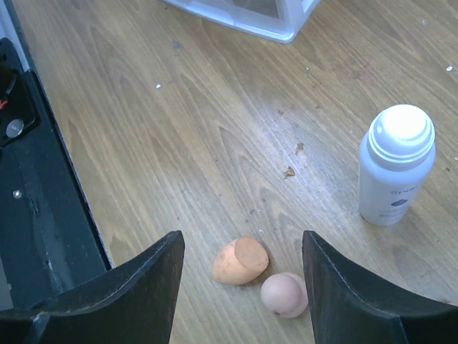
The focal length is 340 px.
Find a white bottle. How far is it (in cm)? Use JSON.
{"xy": [397, 149], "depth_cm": 17.4}
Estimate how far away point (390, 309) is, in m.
0.064
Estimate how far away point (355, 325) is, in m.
0.071
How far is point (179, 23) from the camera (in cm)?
45.1
